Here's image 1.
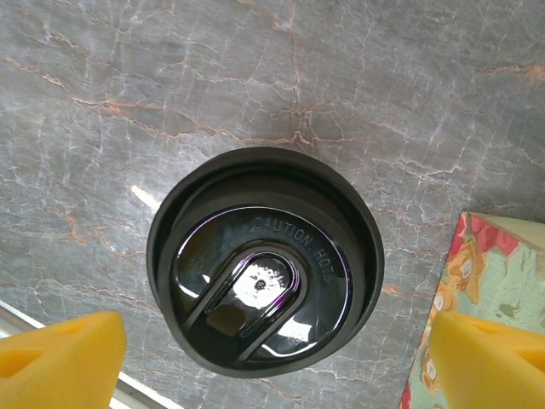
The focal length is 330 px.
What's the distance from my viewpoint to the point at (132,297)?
Around 26 centimeters.

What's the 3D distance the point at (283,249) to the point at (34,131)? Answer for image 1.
Looks like 22 centimeters.

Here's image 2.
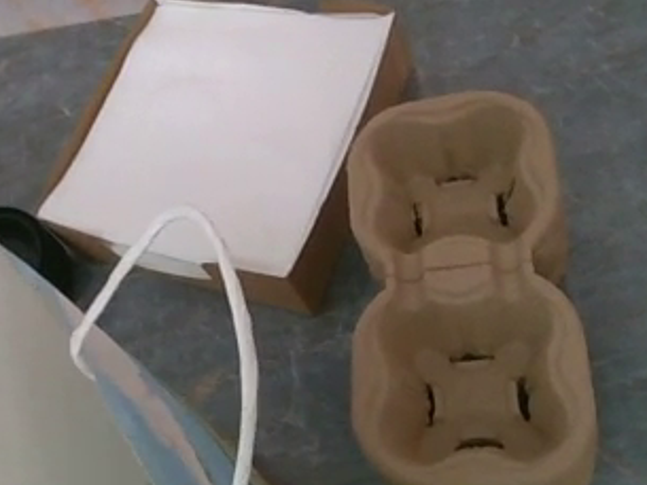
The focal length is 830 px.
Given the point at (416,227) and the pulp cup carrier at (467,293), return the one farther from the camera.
The point at (416,227) is the more distant one.

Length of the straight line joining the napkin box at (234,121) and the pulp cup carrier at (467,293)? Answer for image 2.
It's about 22 centimeters.

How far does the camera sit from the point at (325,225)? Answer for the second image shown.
The camera is 51 centimeters from the point at (325,225).

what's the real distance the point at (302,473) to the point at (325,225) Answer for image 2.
I get 15 centimeters.

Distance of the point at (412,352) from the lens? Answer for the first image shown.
Depth: 25 centimeters.

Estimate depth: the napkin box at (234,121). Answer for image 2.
The depth is 55 centimeters.

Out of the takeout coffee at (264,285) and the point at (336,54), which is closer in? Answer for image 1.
It's the takeout coffee at (264,285).

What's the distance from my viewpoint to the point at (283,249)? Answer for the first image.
That's 11 centimeters.

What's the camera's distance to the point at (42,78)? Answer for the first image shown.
Close to 22 centimeters.

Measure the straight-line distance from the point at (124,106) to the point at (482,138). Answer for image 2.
Best guess: 26 centimeters.

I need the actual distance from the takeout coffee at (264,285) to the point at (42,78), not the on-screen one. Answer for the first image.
Approximately 21 centimeters.

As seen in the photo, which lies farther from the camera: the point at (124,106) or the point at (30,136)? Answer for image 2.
The point at (30,136) is the more distant one.

